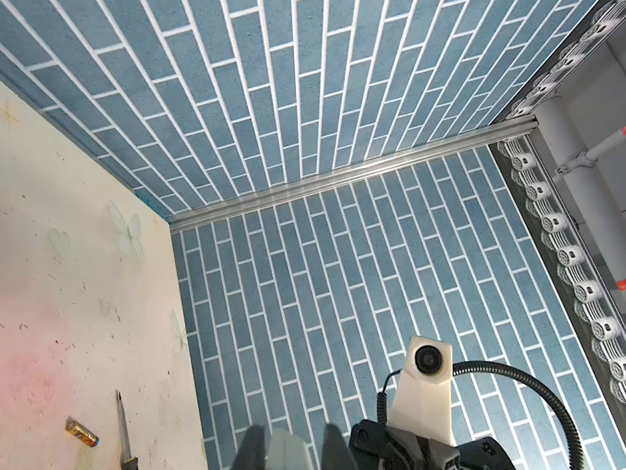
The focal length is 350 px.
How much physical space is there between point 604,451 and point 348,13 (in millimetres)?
914

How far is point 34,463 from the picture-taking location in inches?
11.09

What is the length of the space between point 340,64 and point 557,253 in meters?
0.67

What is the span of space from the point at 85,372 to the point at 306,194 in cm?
61.6

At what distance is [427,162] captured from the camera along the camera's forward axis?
909 mm

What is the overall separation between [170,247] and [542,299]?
85.2cm

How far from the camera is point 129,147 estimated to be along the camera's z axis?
57.2 centimetres

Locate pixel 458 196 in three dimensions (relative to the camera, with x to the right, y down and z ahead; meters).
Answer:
(0.355, -0.087, 0.885)

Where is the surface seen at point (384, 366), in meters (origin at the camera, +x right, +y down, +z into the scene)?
(0.157, 0.274, 0.784)

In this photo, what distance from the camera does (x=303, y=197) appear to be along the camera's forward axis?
35.15 inches

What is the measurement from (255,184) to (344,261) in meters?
0.28

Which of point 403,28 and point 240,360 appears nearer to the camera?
point 403,28

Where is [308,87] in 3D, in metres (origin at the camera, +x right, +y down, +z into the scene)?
(-0.010, -0.223, 0.568)

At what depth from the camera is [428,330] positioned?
2.636 feet

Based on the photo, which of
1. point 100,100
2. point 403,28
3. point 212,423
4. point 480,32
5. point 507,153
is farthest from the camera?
point 507,153

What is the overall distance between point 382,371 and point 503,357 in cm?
26.6

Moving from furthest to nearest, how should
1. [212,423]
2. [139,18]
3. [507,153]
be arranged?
[507,153]
[212,423]
[139,18]

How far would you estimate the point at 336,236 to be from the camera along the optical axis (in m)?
0.86

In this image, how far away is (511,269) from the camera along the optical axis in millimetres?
837

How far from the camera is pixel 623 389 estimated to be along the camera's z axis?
0.77 metres

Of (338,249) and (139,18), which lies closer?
(139,18)

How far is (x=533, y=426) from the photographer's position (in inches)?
29.71

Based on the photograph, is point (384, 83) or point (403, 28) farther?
point (384, 83)
